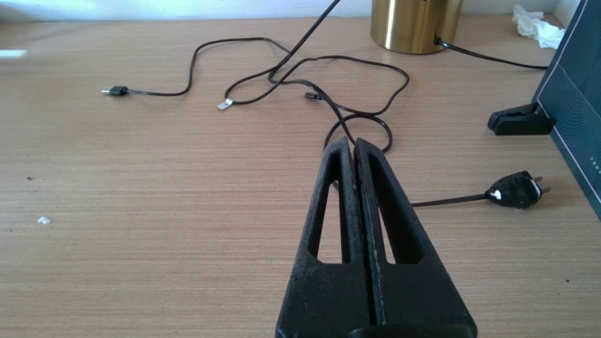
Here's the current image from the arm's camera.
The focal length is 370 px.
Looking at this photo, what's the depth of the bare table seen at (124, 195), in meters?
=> around 0.355 meters
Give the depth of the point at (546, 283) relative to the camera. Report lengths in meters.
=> around 0.272 meters
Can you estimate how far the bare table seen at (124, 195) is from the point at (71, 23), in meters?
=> around 0.396 meters
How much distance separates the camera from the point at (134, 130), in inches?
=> around 16.3 inches
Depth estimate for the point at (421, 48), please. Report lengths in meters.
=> around 0.474 meters
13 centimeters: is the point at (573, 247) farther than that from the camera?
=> yes
